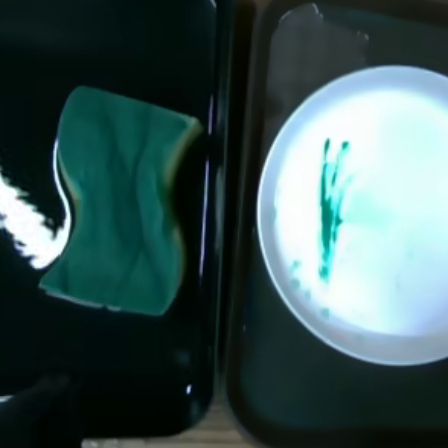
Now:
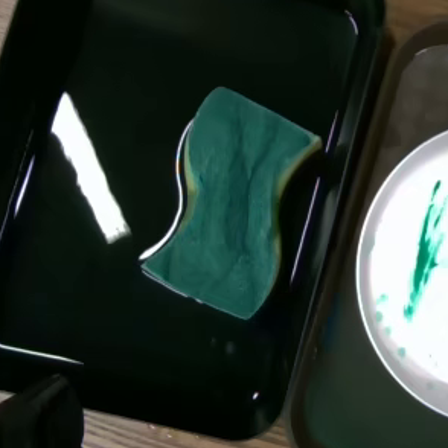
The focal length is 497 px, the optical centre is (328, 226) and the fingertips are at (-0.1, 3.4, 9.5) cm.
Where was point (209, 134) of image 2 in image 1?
[79, 138]
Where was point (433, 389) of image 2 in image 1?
[362, 341]
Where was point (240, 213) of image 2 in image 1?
[129, 211]
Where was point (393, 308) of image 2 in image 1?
[308, 272]
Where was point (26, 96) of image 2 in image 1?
out of view
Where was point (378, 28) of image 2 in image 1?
out of view
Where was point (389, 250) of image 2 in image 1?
[292, 216]
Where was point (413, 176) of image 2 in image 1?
[300, 139]
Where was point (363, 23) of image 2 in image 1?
out of view
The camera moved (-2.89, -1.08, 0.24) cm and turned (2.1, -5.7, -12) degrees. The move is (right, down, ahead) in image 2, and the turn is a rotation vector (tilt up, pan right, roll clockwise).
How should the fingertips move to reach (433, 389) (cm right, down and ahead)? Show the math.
Match in image 1: (362, 341)
Lens distortion: small
Corrected for the turn = (362, 341) rotated by (-2.1, 5.7, 12) degrees = (385, 371)
Disparity in x = 385 - 433 = -48 px
Pixels from centre = 385 - 328 = 57 px
Depth = (focal length × move right - pixels from centre × move ahead) / disparity = (497 × (-2.89) - 57 × 0.24) / (-48) = (-1436.33 - 13.68) / (-48) = -1450.01 / (-48) = 30.2 cm
Right of the camera = (x - centre x) × depth / focal length = (433 - 328) × 30.2 / 497 = 6.4 cm
Down from the camera = (y - centre y) × depth / focal length = (389 - 226) × 30.2 / 497 = 9.9 cm
From the fingertips = (right, down, depth) - fingertips = (6.4, 9.9, 30.2) - (-0.1, 3.4, 9.5) = (6.5, 6.5, 20.7) cm
Between the fingers? no
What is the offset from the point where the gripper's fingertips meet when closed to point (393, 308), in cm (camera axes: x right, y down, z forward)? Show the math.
Match in image 1: (308, 272)
Lens distortion: small
Corrected for the turn = (308, 272) rotated by (-2.1, 5.7, 12) degrees = (346, 290)
Disparity in x = 346 - 393 = -47 px
Pixels from centre = 346 - 328 = 18 px
Depth = (focal length × move right - pixels from centre × move ahead) / disparity = (497 × (-2.89) - 18 × 0.24) / (-47) = (-1436.33 - 4.32) / (-47) = -1440.65 / (-47) = 30.7 cm
Right of the camera = (x - centre x) × depth / focal length = (393 - 328) × 30.7 / 497 = 4.0 cm
Down from the camera = (y - centre y) × depth / focal length = (308 - 226) × 30.7 / 497 = 5.1 cm
From the fingertips = (right, down, depth) - fingertips = (4.0, 5.1, 30.7) - (-0.1, 3.4, 9.5) = (4.1, 1.7, 21.2) cm
Between the fingers? no
